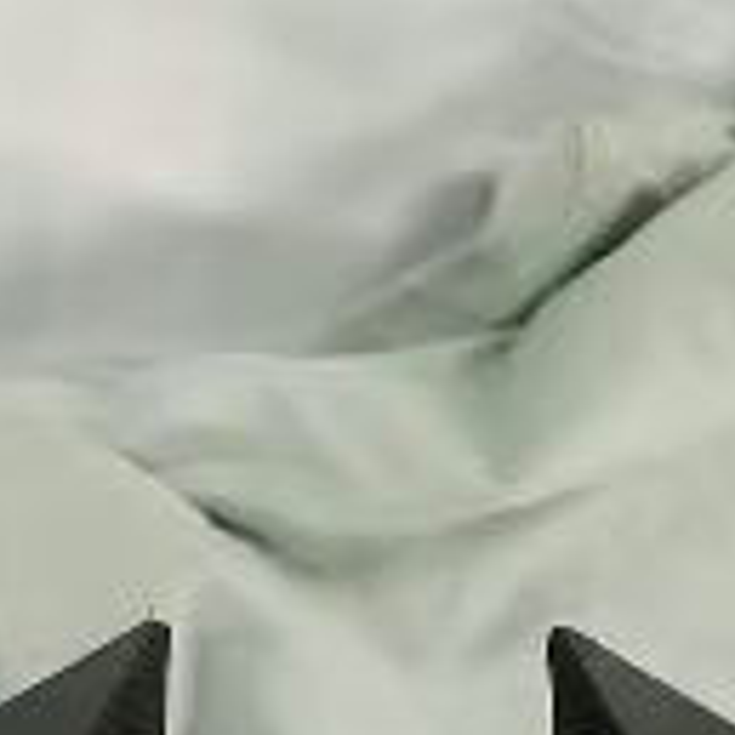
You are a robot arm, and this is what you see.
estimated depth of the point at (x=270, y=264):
12.5 in.
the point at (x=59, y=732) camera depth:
3.6 in.
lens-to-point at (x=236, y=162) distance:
12.2 in.
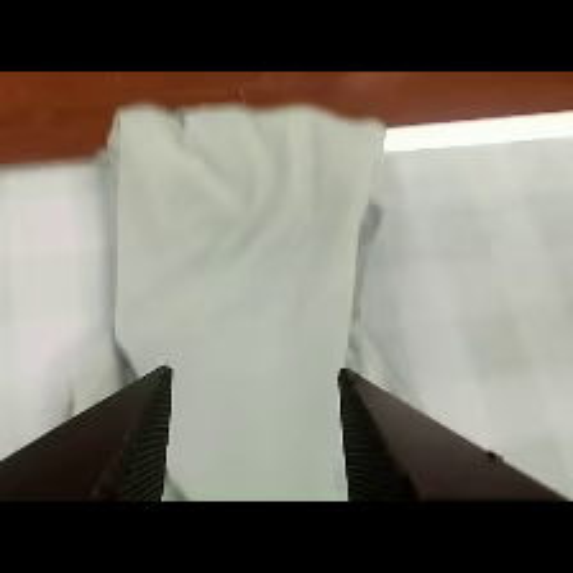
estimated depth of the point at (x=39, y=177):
15.3 in.
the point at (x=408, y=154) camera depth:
16.7 in.
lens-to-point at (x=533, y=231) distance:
16.3 in.
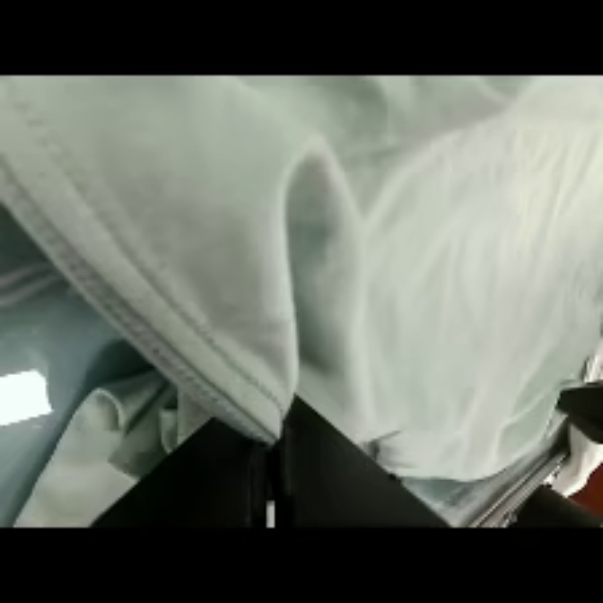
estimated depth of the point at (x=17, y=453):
6.5 in.
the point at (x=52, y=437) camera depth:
6.7 in.
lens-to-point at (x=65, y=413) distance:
6.7 in.
